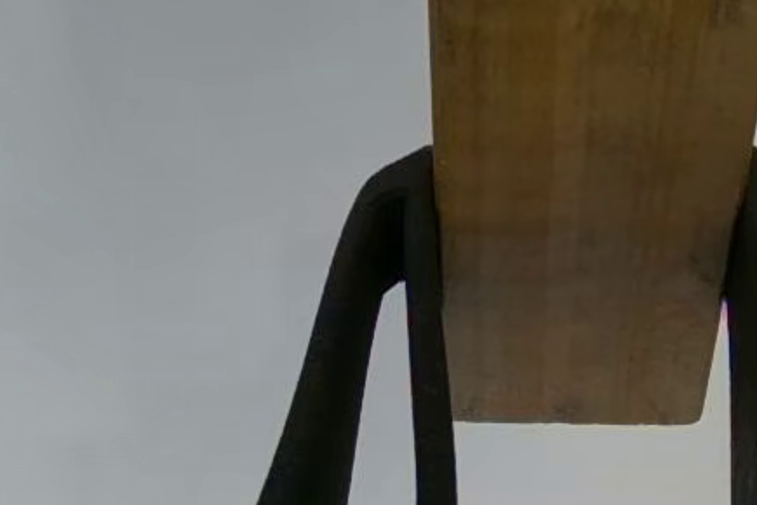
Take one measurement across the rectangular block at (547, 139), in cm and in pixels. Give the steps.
Real size ~ 3.2 cm
Edges: (434, 139), (752, 139)
Size in the image = 752 - 434 = 318 px
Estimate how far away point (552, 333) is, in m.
0.129
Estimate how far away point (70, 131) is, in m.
0.275
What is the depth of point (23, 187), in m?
0.281
